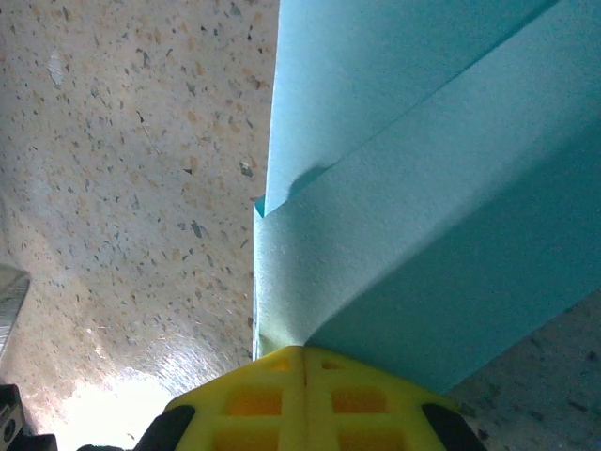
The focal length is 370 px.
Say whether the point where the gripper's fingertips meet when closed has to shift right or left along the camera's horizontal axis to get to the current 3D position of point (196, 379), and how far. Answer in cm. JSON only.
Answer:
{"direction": "left", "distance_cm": 3.8}

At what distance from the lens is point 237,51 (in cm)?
7.7

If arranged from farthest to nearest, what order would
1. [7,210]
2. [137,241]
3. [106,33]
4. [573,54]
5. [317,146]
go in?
[7,210]
[137,241]
[106,33]
[317,146]
[573,54]

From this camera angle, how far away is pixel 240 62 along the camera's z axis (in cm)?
7.7

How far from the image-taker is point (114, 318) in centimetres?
14.7

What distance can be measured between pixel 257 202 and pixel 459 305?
48 mm

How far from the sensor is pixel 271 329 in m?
0.09

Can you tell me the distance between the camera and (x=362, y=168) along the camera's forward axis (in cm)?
6.5

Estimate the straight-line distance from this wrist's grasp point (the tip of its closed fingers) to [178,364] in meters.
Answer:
0.06

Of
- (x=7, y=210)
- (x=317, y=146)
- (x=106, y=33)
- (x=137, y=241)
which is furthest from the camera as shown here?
(x=7, y=210)

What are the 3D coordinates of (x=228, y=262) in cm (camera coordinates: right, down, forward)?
(-2.0, 0.9, 9.9)

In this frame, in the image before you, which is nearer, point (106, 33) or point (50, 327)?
point (106, 33)

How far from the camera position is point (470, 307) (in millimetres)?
63

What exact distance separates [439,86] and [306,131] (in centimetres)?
2.4

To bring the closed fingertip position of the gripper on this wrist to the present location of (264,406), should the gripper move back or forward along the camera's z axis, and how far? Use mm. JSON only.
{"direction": "back", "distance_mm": 20}

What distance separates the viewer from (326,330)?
82 mm

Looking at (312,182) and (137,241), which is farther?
(137,241)

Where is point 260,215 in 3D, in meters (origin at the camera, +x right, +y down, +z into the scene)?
(-0.009, -0.003, 0.080)

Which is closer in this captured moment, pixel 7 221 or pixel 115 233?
pixel 115 233

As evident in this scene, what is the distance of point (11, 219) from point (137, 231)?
10.6 centimetres

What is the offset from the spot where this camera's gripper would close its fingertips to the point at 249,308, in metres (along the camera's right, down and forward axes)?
(-0.016, -0.013, 0.007)

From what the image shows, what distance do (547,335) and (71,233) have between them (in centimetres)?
15.8

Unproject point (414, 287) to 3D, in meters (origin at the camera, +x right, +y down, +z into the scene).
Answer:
(0.021, 0.011, 0.067)

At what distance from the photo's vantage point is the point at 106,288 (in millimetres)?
143

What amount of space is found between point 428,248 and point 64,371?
22.2 centimetres

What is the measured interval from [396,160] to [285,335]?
0.166 ft

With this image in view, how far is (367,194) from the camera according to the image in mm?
66
